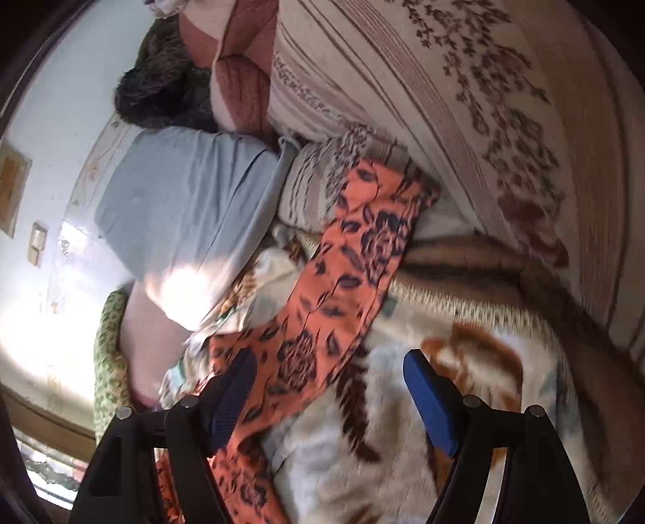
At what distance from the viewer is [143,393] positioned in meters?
0.569

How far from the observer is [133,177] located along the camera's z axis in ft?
1.394

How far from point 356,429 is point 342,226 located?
20.2 cm

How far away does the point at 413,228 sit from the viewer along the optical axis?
0.689 ft

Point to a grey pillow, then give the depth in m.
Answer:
(182, 210), 0.382 m

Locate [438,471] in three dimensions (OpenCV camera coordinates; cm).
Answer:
(8.5, 14.3, 13.4)

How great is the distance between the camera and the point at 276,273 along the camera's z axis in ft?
1.257

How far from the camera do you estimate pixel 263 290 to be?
38.6cm

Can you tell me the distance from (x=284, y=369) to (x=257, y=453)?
118mm

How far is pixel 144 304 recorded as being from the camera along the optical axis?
20.29 inches

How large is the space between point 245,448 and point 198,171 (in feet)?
1.491

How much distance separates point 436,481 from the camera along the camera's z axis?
5.12 inches

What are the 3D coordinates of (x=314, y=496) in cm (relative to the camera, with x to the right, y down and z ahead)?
(-1.2, 19.8, 16.7)

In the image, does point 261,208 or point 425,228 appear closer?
point 425,228

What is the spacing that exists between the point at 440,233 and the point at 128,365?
0.821 meters

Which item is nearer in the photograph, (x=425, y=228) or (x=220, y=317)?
(x=425, y=228)

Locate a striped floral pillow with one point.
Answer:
(444, 121)

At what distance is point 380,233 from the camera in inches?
8.15

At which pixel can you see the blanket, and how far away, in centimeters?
[403, 423], 17.5 centimeters

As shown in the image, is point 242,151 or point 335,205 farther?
point 242,151
